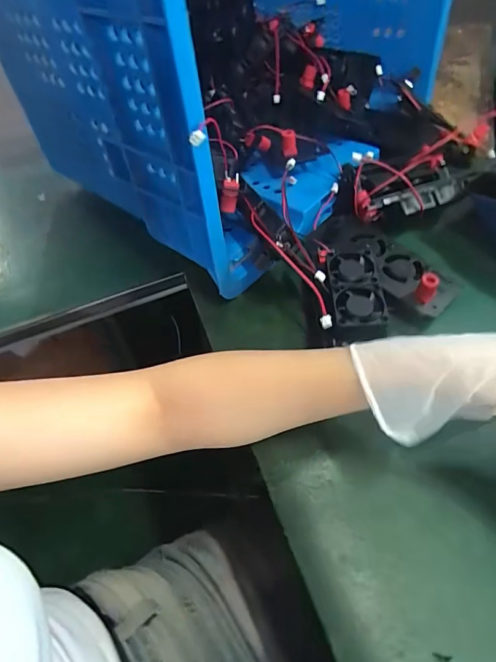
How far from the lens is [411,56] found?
1.605ft

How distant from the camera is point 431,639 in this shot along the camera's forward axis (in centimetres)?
23.7

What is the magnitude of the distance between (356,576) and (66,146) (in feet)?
1.51

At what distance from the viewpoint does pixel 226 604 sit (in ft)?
1.27

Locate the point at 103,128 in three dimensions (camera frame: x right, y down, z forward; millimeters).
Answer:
(-128, -179, 370)

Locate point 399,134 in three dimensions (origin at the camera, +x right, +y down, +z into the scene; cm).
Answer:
(17.8, -23.1, 49.3)

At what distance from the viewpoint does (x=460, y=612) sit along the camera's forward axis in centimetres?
24.6

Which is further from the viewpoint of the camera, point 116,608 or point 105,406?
point 116,608

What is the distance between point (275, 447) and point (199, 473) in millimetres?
754

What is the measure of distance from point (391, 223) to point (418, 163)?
0.211 feet

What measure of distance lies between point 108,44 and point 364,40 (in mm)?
372

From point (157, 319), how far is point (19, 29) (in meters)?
0.37

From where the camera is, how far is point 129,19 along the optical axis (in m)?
0.25

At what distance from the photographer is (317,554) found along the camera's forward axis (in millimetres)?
265

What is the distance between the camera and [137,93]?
0.30m

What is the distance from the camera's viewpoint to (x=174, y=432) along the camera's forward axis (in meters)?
0.28

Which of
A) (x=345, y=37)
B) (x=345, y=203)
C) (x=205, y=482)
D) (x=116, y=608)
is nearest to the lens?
(x=116, y=608)

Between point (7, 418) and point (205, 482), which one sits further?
point (205, 482)

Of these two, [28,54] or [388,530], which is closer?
[388,530]

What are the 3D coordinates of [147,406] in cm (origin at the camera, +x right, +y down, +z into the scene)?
(-6.9, 5.2, 28.7)

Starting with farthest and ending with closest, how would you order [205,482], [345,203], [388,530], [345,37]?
[205,482], [345,37], [345,203], [388,530]

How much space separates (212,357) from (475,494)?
0.20m

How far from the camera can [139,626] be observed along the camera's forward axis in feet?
1.10
